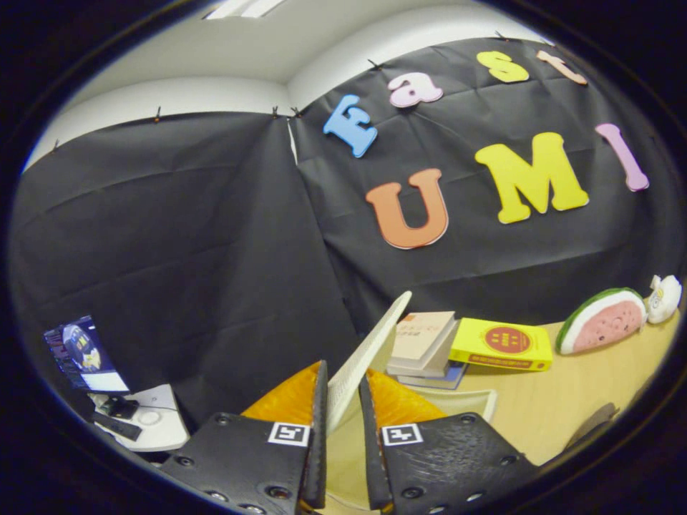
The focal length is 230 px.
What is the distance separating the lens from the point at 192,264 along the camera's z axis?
74.5 cm

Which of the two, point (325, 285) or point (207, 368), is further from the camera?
point (325, 285)

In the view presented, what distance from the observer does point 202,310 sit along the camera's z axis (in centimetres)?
74.8

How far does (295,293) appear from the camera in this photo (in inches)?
38.30

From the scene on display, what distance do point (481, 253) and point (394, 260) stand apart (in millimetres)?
364

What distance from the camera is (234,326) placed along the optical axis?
0.81 meters

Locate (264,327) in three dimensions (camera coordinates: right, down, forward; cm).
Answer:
(-32.7, 32.6, 87.0)

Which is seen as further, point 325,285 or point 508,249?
point 325,285

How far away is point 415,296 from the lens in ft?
2.99

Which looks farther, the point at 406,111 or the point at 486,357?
the point at 406,111

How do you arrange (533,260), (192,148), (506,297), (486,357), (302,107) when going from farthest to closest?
(302,107)
(192,148)
(506,297)
(533,260)
(486,357)

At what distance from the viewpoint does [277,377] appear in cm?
83.7

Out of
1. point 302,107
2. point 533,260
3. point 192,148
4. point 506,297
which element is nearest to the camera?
point 533,260

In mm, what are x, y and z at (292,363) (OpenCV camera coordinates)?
(-227, 529, 890)

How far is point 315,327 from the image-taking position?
0.99 meters

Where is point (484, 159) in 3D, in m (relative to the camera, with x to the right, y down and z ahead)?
(0.486, -0.397, 0.619)

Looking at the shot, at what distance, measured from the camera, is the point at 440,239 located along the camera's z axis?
0.80m

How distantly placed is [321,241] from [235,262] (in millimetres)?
426

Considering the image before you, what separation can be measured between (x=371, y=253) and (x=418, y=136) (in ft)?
1.99

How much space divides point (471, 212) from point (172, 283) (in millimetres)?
1133

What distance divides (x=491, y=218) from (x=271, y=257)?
87.0 cm

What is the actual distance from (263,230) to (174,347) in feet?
2.26

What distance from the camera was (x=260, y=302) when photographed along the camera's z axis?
884mm
